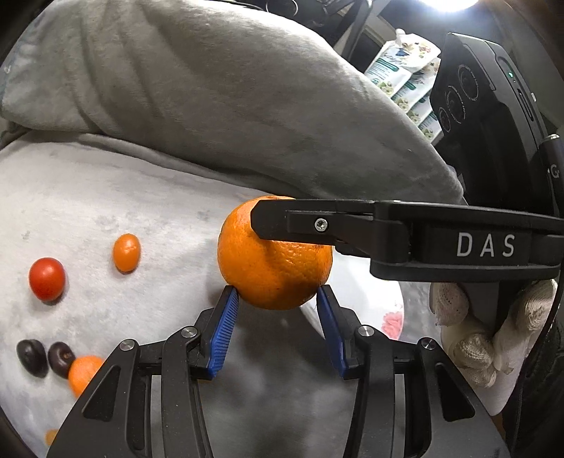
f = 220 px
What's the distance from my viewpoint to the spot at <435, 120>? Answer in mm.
391 millimetres

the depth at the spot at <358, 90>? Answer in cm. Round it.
18 centimetres

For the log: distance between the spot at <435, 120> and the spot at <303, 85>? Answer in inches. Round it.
18 inches

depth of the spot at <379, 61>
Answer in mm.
327 millimetres

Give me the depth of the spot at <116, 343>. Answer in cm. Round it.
10 centimetres

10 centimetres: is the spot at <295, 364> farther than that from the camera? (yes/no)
yes

